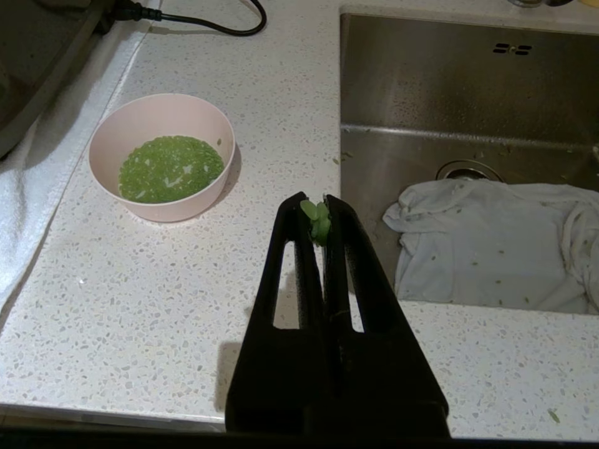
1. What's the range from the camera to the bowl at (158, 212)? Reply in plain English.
The estimated depth of the bowl at (158, 212) from the camera is 12.3 inches.
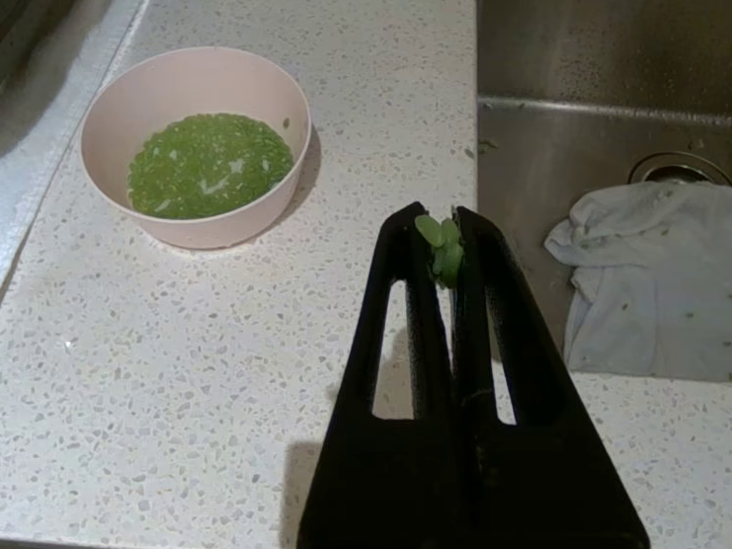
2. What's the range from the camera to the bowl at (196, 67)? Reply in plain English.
The estimated depth of the bowl at (196, 67) from the camera is 14.1 inches.
